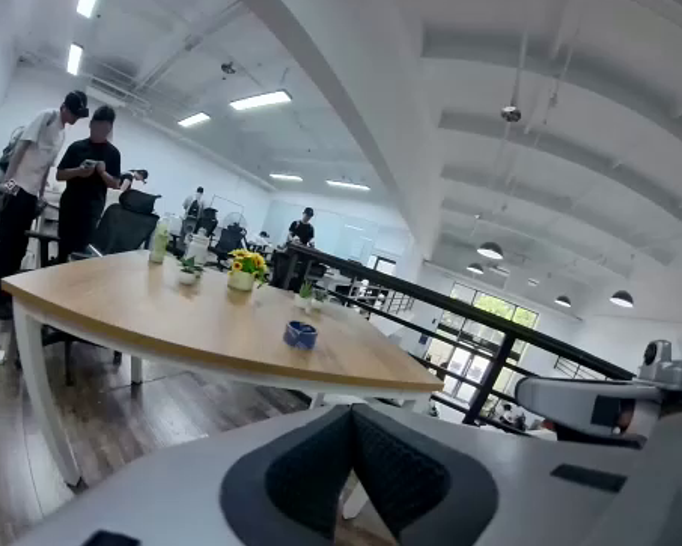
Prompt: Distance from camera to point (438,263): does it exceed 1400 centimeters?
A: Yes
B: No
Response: B

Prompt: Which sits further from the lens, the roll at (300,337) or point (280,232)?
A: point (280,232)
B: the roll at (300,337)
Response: A

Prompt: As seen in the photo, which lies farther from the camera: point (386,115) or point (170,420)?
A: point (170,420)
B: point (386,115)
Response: B

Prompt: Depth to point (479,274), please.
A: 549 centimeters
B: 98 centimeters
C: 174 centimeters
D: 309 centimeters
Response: A

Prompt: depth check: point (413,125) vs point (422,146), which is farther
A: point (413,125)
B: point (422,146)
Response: B

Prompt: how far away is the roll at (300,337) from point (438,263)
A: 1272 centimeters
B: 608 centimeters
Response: B

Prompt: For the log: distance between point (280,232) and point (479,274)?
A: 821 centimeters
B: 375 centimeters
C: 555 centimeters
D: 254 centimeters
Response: C

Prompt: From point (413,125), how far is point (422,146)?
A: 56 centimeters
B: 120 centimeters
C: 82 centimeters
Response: A

